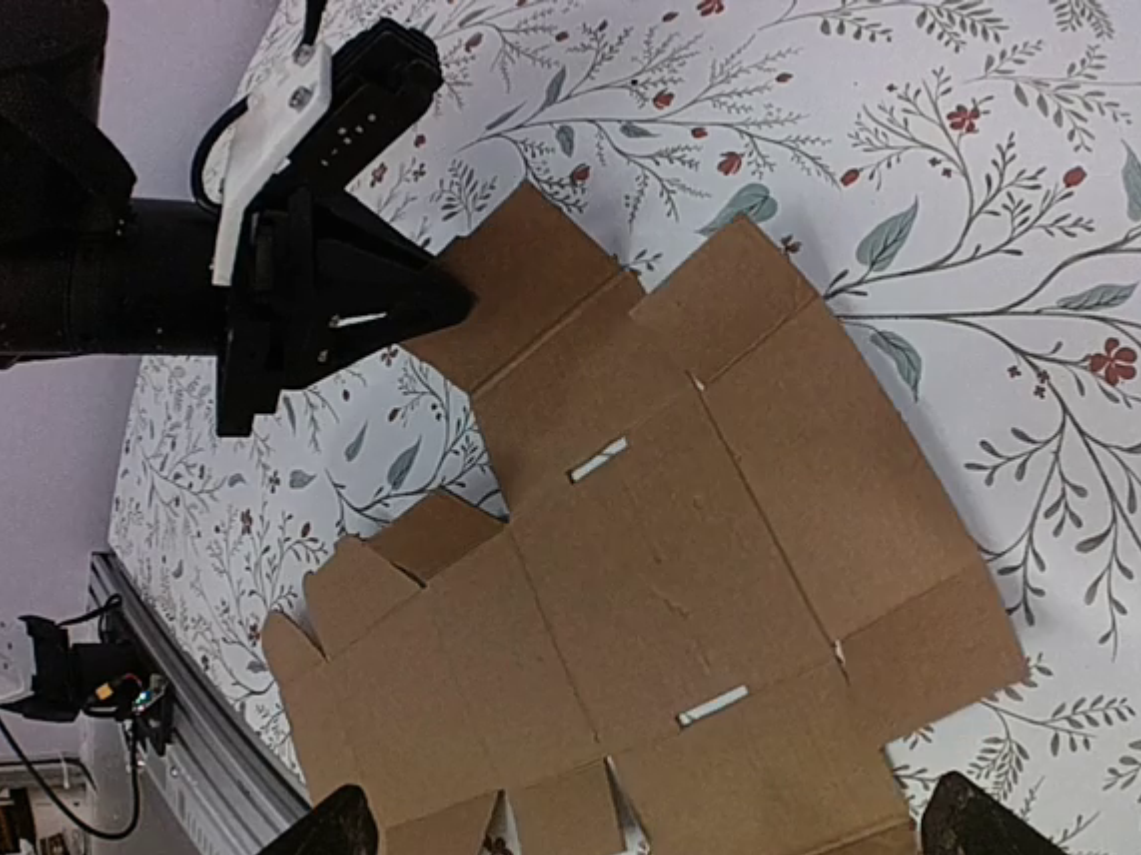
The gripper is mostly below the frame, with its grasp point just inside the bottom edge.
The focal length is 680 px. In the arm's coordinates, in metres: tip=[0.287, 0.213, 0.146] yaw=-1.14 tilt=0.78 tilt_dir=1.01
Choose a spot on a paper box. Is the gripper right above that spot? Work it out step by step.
Paper box: at (660, 578)
Going straight down, the gripper lands at: (841, 701)
Error right in the image ~ -0.066 m
Error up in the image ~ 0.045 m
Image right, in the arm's axes = (cos(yaw), sin(yaw)) = (cos(-1.14), sin(-1.14)) = (0.418, -0.909)
Image up, in the arm's axes = (-sin(yaw), cos(yaw)) = (0.909, 0.418)
Move = error right * image right + error up * image up = -0.066 * (0.418, -0.909) + 0.045 * (0.909, 0.418) = (0.013, 0.079) m
New position = tip + move = (0.287, 0.213) + (0.013, 0.079) = (0.300, 0.292) m
Length of the move = sqrt(0.013**2 + 0.079**2) = 0.080 m
Lined up (within 0.02 m)? 0.080 >= 0.02, so no
